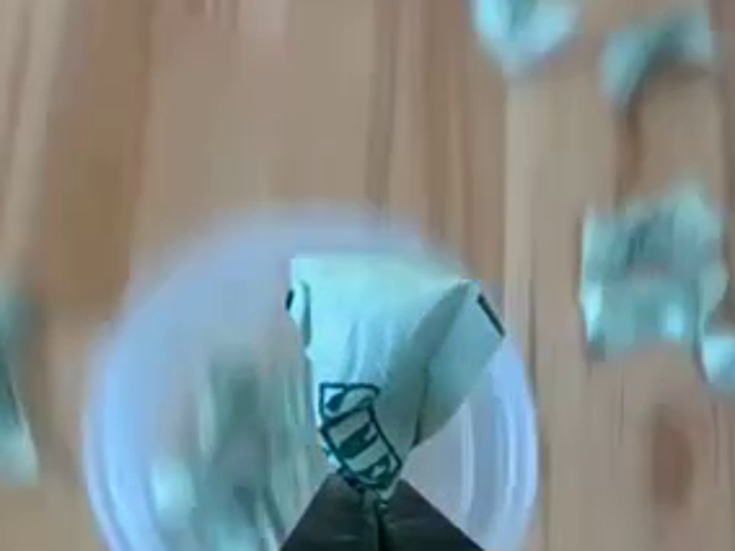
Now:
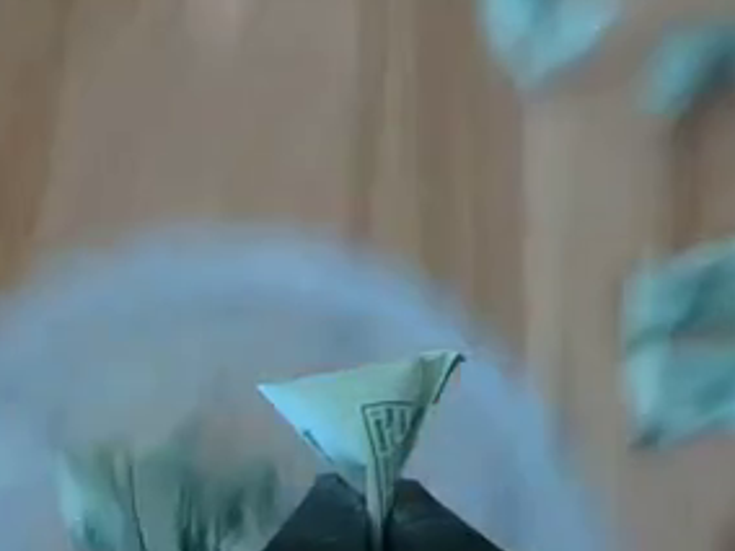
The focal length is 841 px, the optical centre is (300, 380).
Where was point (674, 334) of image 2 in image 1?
[617, 269]
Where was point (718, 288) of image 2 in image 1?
[651, 232]
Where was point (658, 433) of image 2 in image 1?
[603, 343]
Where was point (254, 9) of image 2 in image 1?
[294, 20]
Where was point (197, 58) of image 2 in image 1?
[253, 62]
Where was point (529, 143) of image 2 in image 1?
[508, 123]
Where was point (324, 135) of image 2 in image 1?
[351, 121]
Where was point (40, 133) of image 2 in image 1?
[138, 125]
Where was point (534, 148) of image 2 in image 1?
[511, 127]
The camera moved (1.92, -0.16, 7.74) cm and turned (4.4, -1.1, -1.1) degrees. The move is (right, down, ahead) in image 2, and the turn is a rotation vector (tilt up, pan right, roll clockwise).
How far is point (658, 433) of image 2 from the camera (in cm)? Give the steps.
In image 1: (603, 343)
Lens distortion: small
With the camera's turn undone = (603, 343) rotated by (-4.4, 1.1, 1.1) degrees = (621, 414)
Shift in x = 621 - 658 = -37 px
Pixels from centre = 621 - 300 = 321 px
Depth = (focal length · move right - pixels from centre · move ahead) / shift = (841 · 1.92 - 321 · 7.74) / (-37) = (1614.72 - 2484.54) / (-37) = -869.82 / (-37) = 23.5 cm
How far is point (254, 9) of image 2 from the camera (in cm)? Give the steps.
In image 1: (294, 20)
Lens distortion: small
With the camera's turn undone = (294, 20) rotated by (-4.4, 1.1, 1.1) degrees = (316, 94)
Shift in y = 94 - 9 = 85 px
Pixels from centre = 94 - 380 = -286 px
Depth = (focal length · move down - pixels from centre · move ahead) / shift = (841 · (-0.16) - (-286) · 7.74) / 85 = (-134.56 - (-2213.64)) / 85 = 2079.08 / 85 = 24.5 cm
